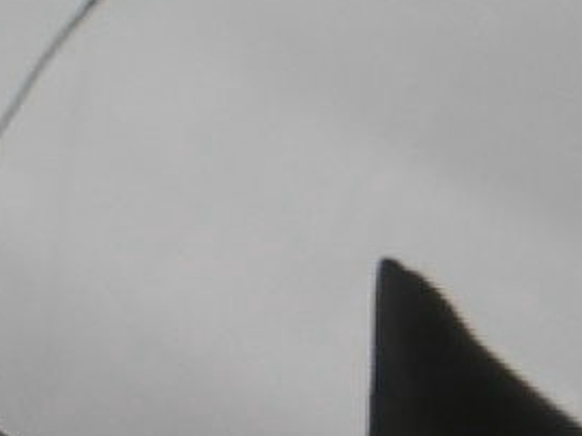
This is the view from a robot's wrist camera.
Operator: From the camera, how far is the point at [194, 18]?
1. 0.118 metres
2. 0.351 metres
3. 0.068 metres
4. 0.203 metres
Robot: 2
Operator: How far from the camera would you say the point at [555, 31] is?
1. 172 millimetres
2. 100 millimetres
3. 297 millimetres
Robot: 3
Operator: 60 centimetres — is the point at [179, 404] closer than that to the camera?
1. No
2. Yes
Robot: 2
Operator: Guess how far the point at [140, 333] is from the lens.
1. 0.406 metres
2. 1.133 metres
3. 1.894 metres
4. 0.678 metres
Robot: 1
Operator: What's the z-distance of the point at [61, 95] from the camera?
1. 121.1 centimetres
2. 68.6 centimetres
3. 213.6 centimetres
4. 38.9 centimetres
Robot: 4
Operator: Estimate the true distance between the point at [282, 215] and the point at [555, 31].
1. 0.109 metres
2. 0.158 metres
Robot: 1
